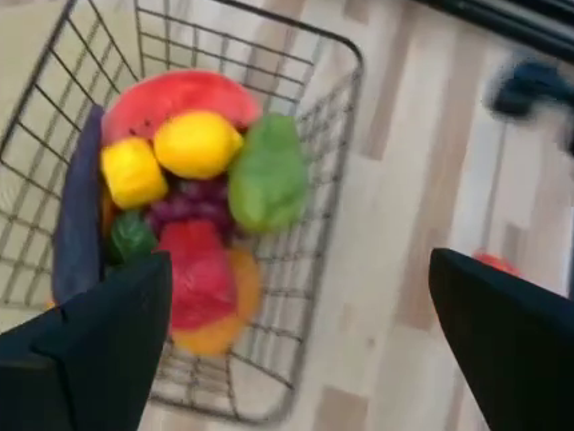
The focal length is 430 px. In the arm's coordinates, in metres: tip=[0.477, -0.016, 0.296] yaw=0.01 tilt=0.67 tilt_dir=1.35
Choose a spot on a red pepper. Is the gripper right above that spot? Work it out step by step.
Red pepper: at (202, 278)
Going straight down, the gripper lands at: (224, 309)
Gap right in the picture ≈ -0.018 m
Gap up in the picture ≈ 0.018 m
Picture right, in the arm's axes = (cos(yaw), sin(yaw)) = (cos(0.01), sin(0.01)) = (1.000, 0.010)
Picture up, in the arm's axes = (-sin(yaw), cos(yaw)) = (-0.010, 1.000)
Move = gap right × picture right + gap up × picture up = -0.018 × (1.000, 0.010) + 0.018 × (-0.010, 1.000) = (-0.018, 0.018) m
Target = tip + move = (0.477, -0.016) + (-0.018, 0.018) = (0.459, 0.002) m
Distance to move = √((-0.018)² + 0.018²) = 0.025 m
Lined up (within 0.02 m)? 0.025 ≥ 0.02, so no
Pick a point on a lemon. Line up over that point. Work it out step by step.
Lemon: at (196, 138)
Going straight down, the gripper lands at: (224, 309)
Gap right in the picture ≈ -0.026 m
Gap up in the picture ≈ 0.127 m
Picture right, in the arm's axes = (cos(yaw), sin(yaw)) = (cos(0.01), sin(0.01)) = (1.000, 0.010)
Picture up, in the arm's axes = (-sin(yaw), cos(yaw)) = (-0.010, 1.000)
Move = gap right × picture right + gap up × picture up = -0.026 × (1.000, 0.010) + 0.127 × (-0.010, 1.000) = (-0.027, 0.127) m
Target = tip + move = (0.477, -0.016) + (-0.027, 0.127) = (0.450, 0.111) m
Distance to move = √((-0.027)² + 0.127²) = 0.130 m
Lined up before the move (within 0.02 m)? 0.130 ≥ 0.02, so no
